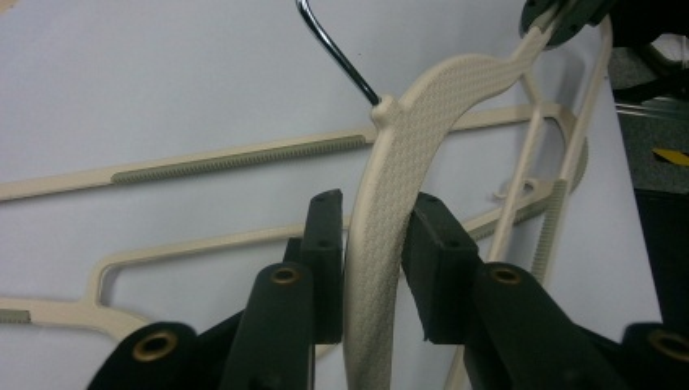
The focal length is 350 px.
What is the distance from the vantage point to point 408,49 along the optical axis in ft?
0.886

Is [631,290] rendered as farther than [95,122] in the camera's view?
No

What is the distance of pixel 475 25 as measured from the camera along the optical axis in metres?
0.286

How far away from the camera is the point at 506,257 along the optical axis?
0.594ft

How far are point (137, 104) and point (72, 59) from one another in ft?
0.282

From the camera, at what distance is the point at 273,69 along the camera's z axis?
262mm

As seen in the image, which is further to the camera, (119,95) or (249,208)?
(119,95)

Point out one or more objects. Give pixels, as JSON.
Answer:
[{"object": "textured hanger", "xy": [382, 244]}]

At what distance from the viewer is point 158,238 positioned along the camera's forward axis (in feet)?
0.623

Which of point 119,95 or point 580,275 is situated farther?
point 119,95

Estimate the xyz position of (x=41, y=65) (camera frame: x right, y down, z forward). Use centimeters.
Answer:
(-23.4, -10.0, 27.1)

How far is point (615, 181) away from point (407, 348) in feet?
0.520

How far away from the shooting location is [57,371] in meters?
0.156

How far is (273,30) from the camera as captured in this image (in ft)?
0.943

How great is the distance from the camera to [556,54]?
0.264 meters

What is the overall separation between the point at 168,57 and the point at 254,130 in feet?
0.362

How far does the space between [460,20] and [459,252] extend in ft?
0.909

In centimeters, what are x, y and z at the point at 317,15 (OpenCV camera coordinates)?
(-2.1, -15.1, 29.6)
